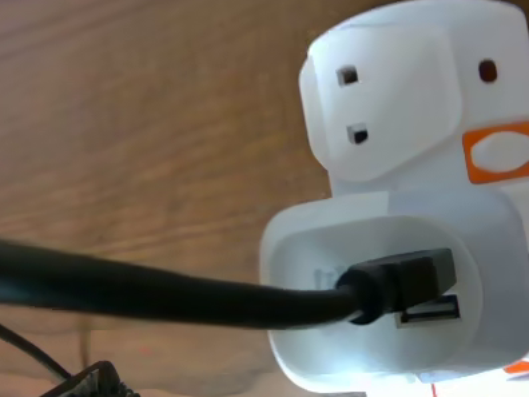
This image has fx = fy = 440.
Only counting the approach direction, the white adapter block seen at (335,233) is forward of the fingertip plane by 0.9 inches.
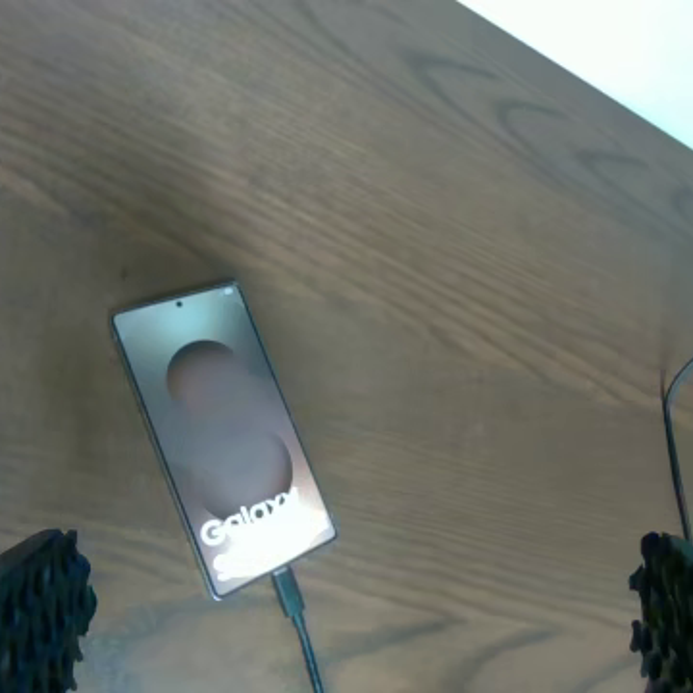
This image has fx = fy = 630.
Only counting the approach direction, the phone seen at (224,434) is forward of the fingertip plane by 8.5 inches.
